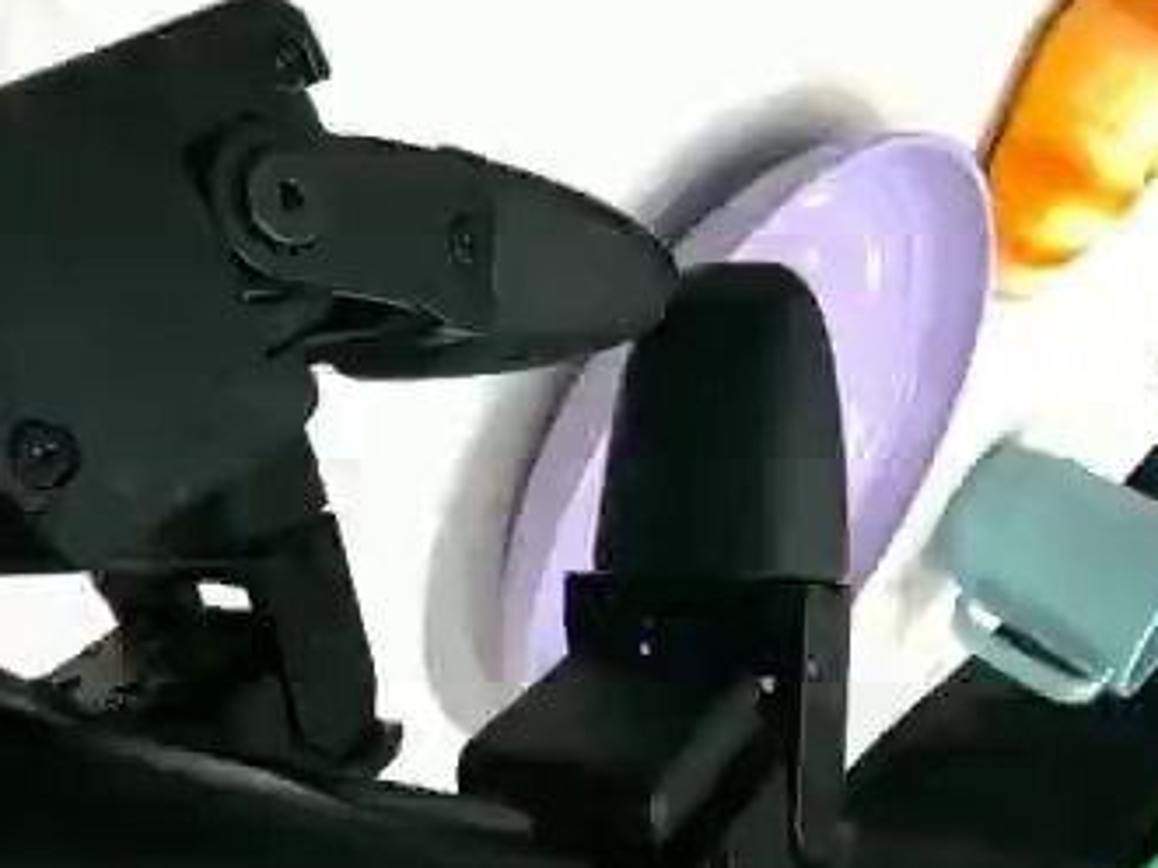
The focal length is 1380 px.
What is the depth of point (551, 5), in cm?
24.9
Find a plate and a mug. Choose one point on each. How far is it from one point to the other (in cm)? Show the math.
Plate: at (869, 309), depth: about 40.0 cm
Mug: at (1068, 575), depth: about 55.8 cm
Offset in the image plane: about 13.2 cm
Depth offset = 55.8 - 40.0 = 15.8 cm
Total distance = sqrt(offset in the image plane^2 + depth offset^2) = sqrt(13.2^2 + 15.8^2) = 20.6 cm
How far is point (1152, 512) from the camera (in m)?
0.566
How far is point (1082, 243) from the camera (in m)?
0.446
